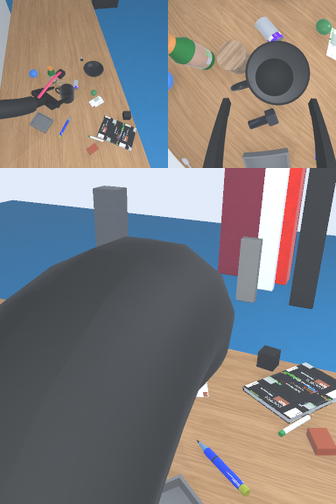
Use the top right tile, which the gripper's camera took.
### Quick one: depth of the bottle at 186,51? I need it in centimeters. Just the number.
15.8

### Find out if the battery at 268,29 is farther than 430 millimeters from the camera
no

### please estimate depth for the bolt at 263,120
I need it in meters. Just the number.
0.217

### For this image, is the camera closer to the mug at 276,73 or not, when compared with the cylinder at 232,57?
no

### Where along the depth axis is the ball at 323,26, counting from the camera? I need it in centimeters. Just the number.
18.8

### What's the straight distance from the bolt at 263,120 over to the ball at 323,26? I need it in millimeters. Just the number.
238

